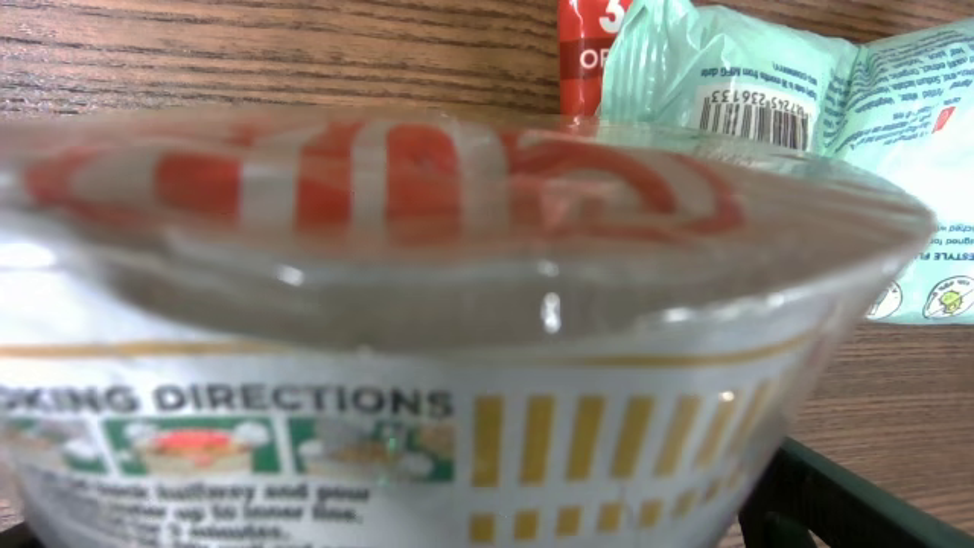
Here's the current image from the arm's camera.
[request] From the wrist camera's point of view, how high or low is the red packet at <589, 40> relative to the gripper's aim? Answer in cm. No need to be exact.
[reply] up 7 cm
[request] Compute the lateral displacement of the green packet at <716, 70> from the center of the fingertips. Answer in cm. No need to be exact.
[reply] right 4 cm
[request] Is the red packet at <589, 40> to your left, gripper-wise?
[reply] no
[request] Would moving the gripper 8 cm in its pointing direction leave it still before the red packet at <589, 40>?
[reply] no
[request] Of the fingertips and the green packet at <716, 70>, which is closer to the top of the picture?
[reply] the green packet at <716, 70>
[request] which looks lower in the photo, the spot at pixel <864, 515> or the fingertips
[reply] the spot at pixel <864, 515>
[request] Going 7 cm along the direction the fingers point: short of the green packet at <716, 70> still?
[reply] no
